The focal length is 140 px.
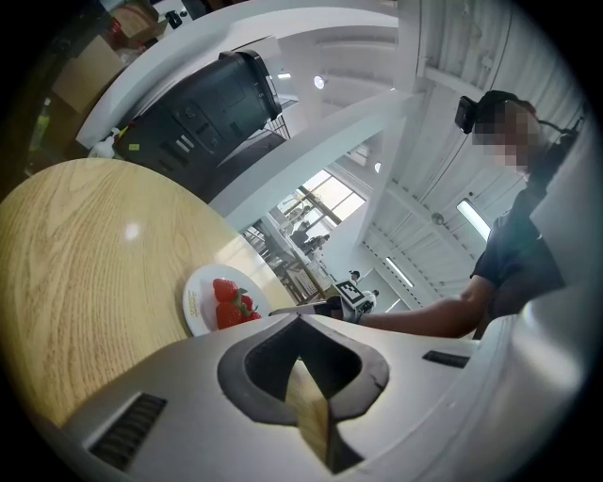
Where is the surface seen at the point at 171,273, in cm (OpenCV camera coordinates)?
(-15.3, 3.8, 13.0)

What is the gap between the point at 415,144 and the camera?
1.345 m

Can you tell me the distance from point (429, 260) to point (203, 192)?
4117 millimetres

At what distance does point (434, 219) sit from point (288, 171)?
2.019 metres

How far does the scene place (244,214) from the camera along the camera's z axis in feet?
2.609

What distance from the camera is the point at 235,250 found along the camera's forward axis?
1.119ft

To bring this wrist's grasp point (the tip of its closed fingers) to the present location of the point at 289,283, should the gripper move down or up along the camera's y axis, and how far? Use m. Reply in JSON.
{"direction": "down", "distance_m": 0.209}

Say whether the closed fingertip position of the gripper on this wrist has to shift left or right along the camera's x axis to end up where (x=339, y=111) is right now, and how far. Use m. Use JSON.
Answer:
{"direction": "right", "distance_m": 0.270}

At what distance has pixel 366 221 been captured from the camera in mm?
3616

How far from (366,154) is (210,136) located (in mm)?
5101

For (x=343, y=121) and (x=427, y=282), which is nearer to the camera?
(x=343, y=121)

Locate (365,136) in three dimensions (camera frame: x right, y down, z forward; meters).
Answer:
(0.477, -0.803, 0.889)

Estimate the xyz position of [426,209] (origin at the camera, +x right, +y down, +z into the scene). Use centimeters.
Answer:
(205.4, -52.4, 189.4)

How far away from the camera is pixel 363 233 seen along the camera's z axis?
4201 mm

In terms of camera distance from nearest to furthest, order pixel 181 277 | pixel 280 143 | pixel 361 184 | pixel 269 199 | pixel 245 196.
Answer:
1. pixel 181 277
2. pixel 245 196
3. pixel 269 199
4. pixel 280 143
5. pixel 361 184

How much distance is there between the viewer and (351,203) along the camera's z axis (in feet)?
14.663

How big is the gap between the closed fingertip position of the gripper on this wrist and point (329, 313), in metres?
0.140

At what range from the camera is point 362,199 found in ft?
14.451

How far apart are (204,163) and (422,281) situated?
192.28 inches

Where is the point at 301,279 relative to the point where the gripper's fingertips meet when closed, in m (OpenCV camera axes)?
(-0.017, 0.177, 0.728)

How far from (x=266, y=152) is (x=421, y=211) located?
2.434 meters

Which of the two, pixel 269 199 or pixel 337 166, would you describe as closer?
pixel 269 199

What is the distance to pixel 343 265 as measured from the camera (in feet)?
14.927

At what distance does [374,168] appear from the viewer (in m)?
4.351

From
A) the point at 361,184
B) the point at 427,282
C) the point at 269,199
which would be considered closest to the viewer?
the point at 269,199

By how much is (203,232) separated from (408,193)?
9.293 ft

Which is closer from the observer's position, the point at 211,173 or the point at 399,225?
the point at 211,173
